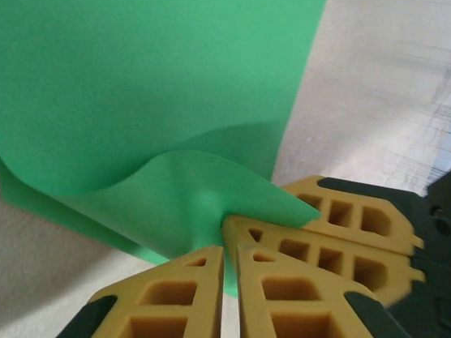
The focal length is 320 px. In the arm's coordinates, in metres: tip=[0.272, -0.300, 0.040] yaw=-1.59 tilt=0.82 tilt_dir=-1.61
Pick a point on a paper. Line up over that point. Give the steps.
Paper: at (148, 54)
Going straight down, the gripper lands at: (195, 233)
Error right in the image ~ -0.006 m
Error up in the image ~ 0.057 m
Image right, in the arm's axes = (cos(yaw), sin(yaw)) = (cos(-1.59), sin(-1.59)) = (-0.019, -1.000)
Image up, in the arm's axes = (-sin(yaw), cos(yaw)) = (1.000, -0.019)
Move = error right * image right + error up * image up = -0.006 * (-0.019, -1.000) + 0.057 * (1.000, -0.019) = (0.057, 0.005) m
New position = tip + move = (0.272, -0.300) + (0.057, 0.005) = (0.329, -0.295) m
Length of the move = sqrt(0.057**2 + 0.005**2) = 0.057 m
Already lined up (within 0.02 m)? 0.057 >= 0.02, so no
